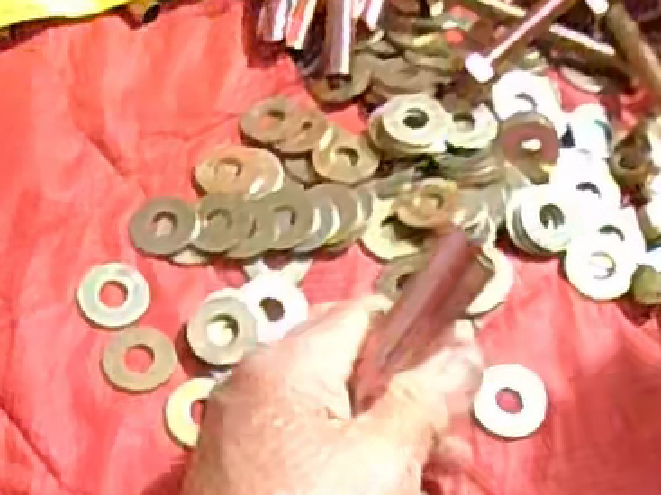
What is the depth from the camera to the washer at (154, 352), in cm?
38.0
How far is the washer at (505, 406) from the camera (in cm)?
37.6
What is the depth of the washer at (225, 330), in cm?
38.3
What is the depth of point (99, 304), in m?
0.390
